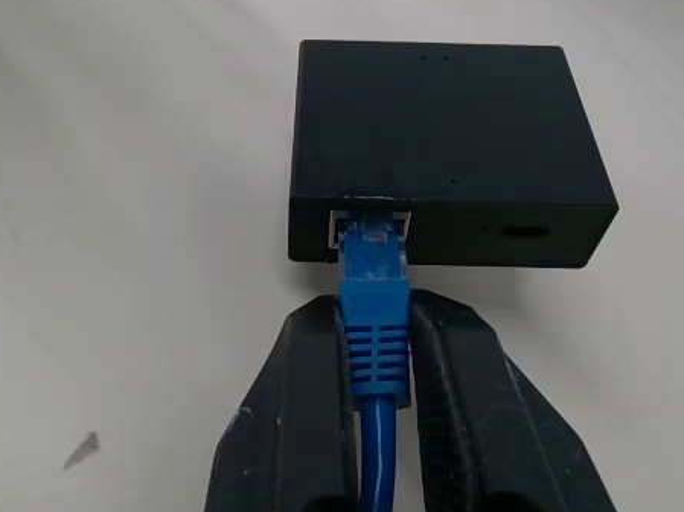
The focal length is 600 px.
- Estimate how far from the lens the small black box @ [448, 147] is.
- 10.8 cm
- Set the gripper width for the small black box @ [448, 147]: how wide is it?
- 5.6 cm
